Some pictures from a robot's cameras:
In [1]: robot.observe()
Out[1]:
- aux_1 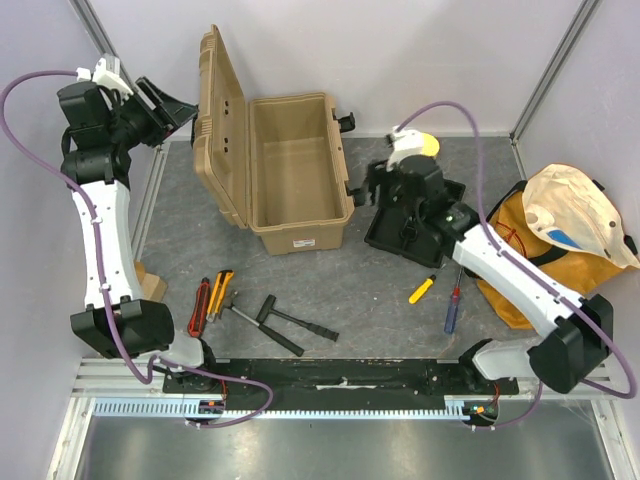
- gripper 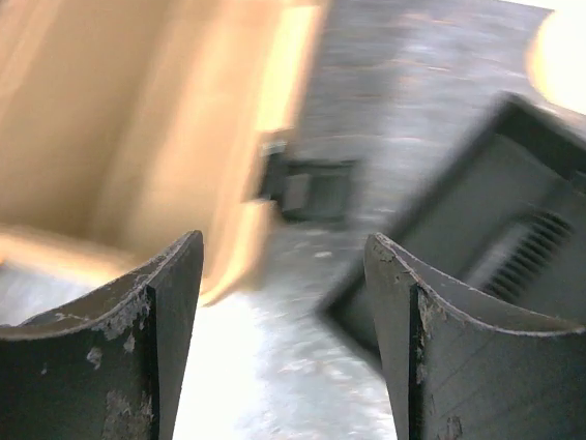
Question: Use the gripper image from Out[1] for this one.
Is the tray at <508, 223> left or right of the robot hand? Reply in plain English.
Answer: From what I can see, right.

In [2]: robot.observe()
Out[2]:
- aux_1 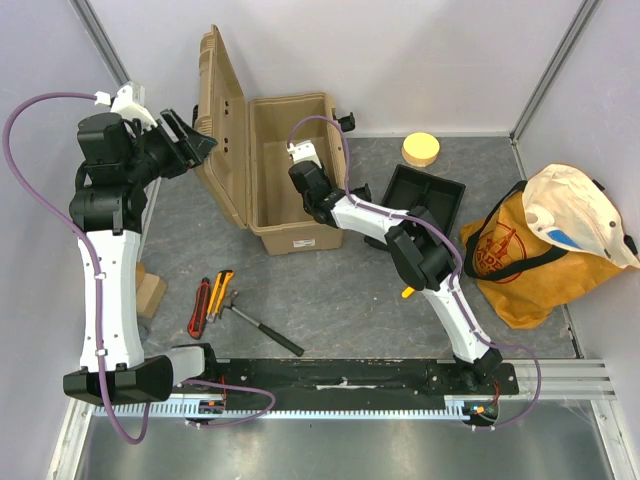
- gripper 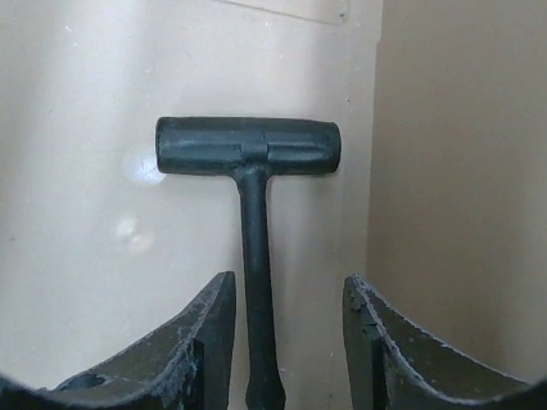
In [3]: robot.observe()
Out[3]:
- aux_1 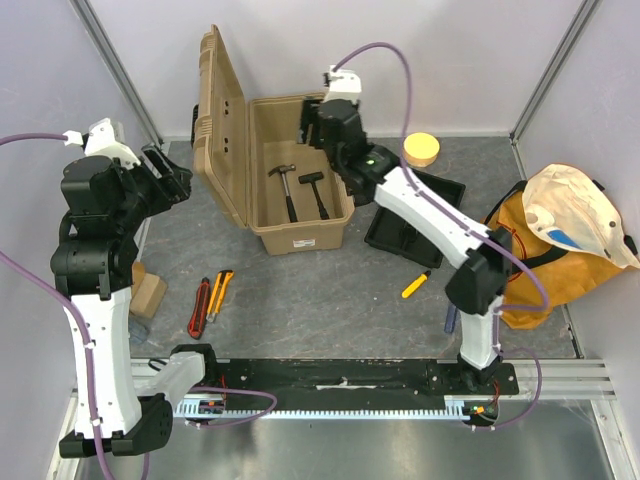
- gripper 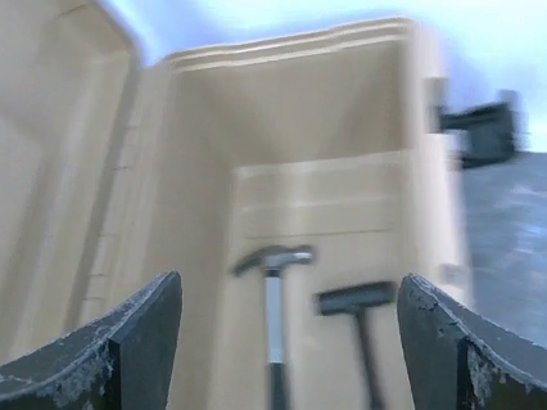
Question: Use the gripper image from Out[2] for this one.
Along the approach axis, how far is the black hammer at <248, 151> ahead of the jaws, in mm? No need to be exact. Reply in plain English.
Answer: Roughly 67 millimetres.

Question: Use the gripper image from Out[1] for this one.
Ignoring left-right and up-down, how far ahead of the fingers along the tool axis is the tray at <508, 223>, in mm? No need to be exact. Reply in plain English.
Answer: 140 millimetres along the approach axis.

